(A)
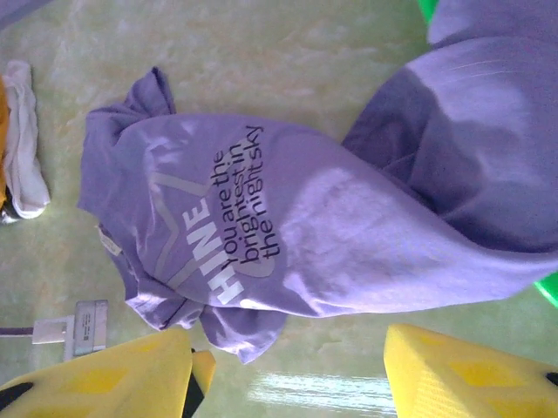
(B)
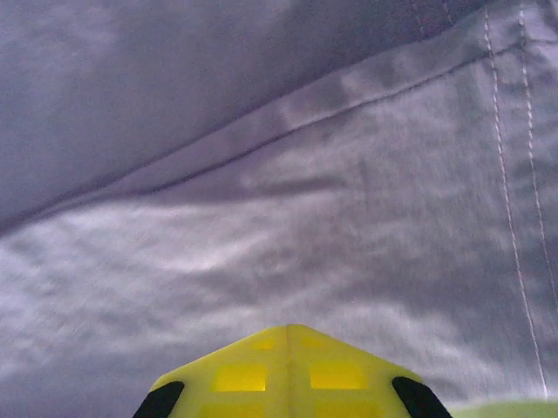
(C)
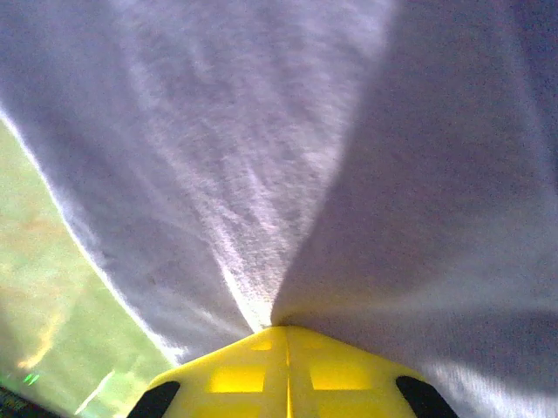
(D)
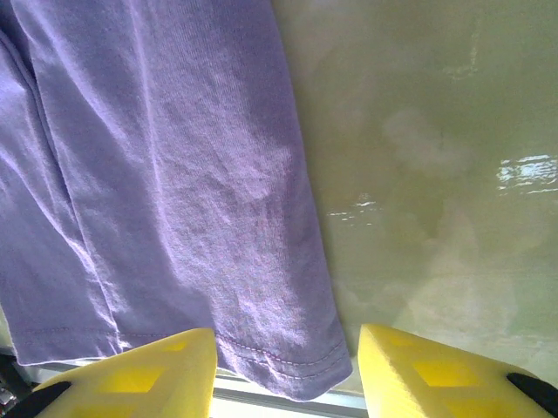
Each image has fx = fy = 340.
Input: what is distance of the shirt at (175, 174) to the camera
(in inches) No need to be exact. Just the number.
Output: 5
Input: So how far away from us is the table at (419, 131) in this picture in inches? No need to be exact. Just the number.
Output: 4
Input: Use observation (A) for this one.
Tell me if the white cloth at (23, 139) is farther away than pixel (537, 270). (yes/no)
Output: Yes.
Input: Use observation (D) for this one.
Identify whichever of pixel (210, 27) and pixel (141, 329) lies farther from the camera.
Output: pixel (141, 329)
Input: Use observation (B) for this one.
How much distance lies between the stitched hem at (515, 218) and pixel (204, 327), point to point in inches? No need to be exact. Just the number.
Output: 4
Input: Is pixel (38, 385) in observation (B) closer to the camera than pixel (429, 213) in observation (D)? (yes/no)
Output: No.
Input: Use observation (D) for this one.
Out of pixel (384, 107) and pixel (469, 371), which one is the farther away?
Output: pixel (384, 107)
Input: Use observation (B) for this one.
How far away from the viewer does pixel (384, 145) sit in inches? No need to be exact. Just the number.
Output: 4
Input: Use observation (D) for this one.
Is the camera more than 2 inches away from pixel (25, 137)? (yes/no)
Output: Yes.
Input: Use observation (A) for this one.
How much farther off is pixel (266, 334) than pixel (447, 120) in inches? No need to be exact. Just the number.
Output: 5
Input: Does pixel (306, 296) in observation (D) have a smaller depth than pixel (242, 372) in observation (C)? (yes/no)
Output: No.
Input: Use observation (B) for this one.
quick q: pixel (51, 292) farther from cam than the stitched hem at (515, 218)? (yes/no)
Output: Yes.
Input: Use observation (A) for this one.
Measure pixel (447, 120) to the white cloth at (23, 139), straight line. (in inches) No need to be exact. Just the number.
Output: 21
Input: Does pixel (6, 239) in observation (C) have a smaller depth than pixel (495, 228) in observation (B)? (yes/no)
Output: No.
